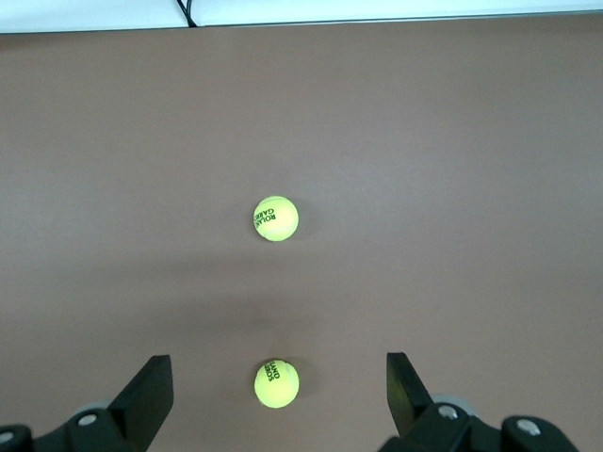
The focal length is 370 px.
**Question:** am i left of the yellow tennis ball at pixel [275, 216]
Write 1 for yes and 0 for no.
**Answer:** 0

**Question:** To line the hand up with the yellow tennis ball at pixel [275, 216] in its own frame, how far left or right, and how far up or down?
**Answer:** left by 1.0in / up by 1.3in

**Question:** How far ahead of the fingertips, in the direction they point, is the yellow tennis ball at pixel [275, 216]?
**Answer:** 14.5in

